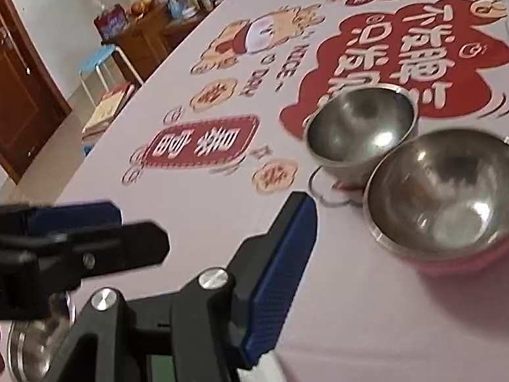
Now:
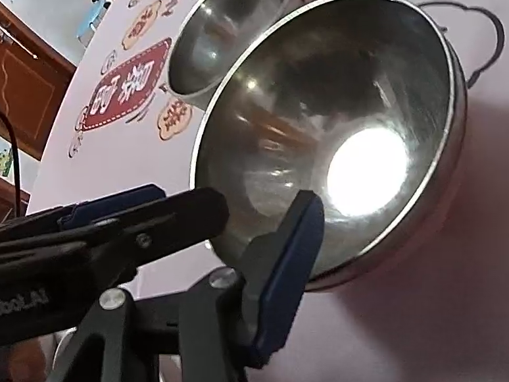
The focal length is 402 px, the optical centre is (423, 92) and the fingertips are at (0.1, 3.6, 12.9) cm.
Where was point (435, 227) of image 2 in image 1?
[500, 253]
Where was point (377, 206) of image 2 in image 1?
[470, 240]
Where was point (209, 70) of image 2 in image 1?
[335, 149]
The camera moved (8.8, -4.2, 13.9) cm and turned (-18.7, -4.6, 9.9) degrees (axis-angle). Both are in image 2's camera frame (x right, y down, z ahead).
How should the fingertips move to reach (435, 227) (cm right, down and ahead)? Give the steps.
Same point in image 1: (500, 253)
Lens distortion: too large to triangulate
Depth by eye ≈ 12.8 cm
Right of the camera ≈ 0.4 cm
Down from the camera ≈ 4.5 cm
Offset = (right, down, depth) − fingertips = (0.4, 4.5, 12.8) − (0.1, 3.6, 12.9) = (0.3, 0.9, -0.1) cm
Between the fingers? yes
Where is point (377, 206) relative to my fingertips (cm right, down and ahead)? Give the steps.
Same point in image 1: (470, 240)
Lens distortion: small
With the camera's turn undone = (470, 240) rotated by (18.7, 4.6, -9.9) degrees = (512, 92)
Parallax in x = 512 − 377 = 135 px
Pixels from centre = 512 − 423 = 89 px
Depth = (focal length × move right − pixels from centre × move ahead) ÷ parallax = (402 × 8.8 − 89 × 13.9) ÷ 135 = (3537.6 − 1237.1) ÷ 135 = 2300.5 ÷ 135 = 17.0 cm
Right of the camera ≈ -2.0 cm
Down from the camera ≈ 5.0 cm
Offset = (right, down, depth) − fingertips = (-2.0, 5.0, 17.0) − (0.1, 3.6, 12.9) = (-2.1, 1.4, 4.1) cm
Between the fingers? no
